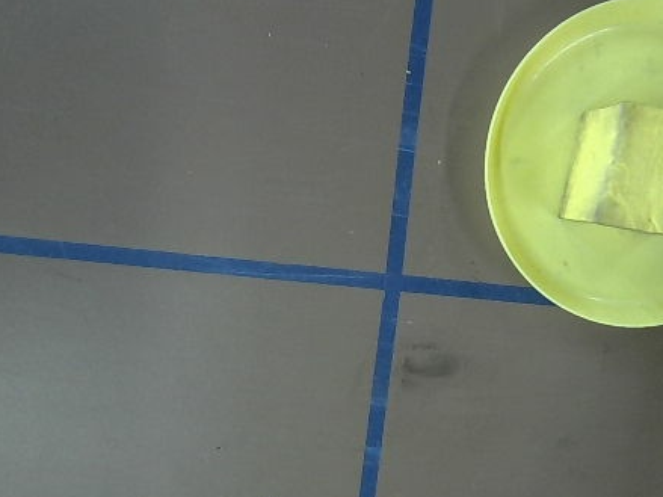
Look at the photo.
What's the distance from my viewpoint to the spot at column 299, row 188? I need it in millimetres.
404 mm
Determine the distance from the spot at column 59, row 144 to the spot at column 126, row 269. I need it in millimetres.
77 mm
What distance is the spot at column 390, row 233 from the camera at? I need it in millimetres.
406 mm
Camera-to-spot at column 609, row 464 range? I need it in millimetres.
418 mm
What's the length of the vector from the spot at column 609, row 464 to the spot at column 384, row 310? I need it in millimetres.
173 mm
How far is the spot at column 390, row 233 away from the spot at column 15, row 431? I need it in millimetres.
247 mm
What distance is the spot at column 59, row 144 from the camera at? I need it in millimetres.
401 mm
